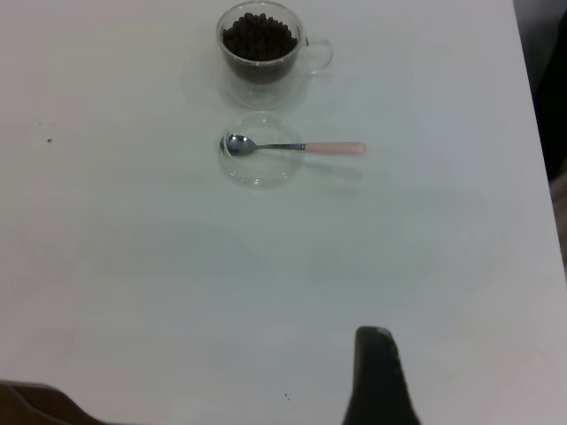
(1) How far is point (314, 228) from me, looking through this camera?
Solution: Approximately 20.2 inches.
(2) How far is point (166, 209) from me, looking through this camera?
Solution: Approximately 20.4 inches.
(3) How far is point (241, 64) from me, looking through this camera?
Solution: Approximately 20.7 inches.
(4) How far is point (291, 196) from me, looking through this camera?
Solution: Approximately 20.9 inches.
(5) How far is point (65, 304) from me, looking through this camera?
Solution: Approximately 18.6 inches.
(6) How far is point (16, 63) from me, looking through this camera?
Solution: Approximately 23.6 inches.
